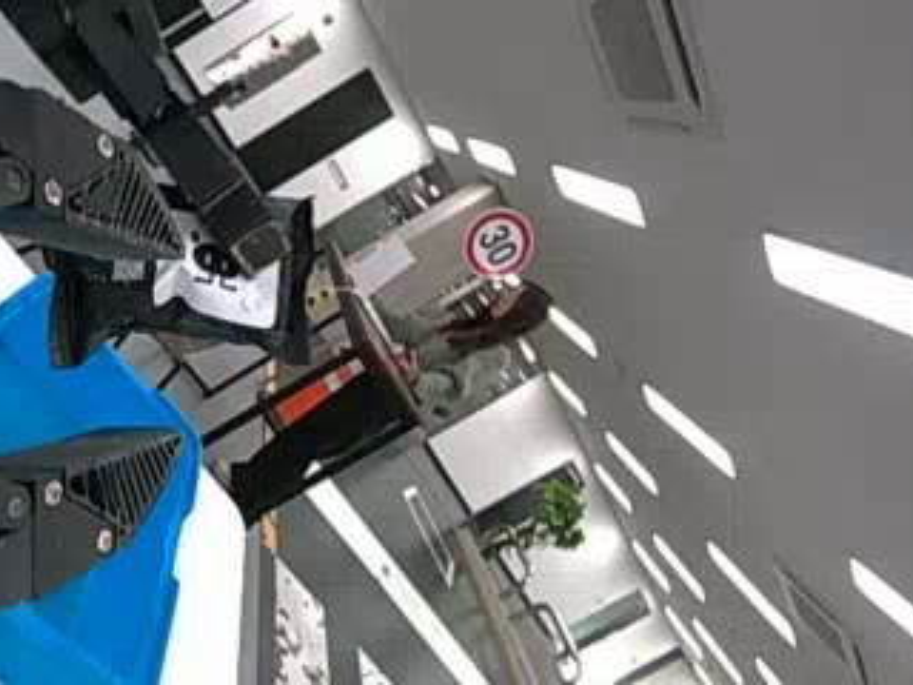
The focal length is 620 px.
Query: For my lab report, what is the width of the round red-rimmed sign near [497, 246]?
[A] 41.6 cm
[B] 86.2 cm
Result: [A]
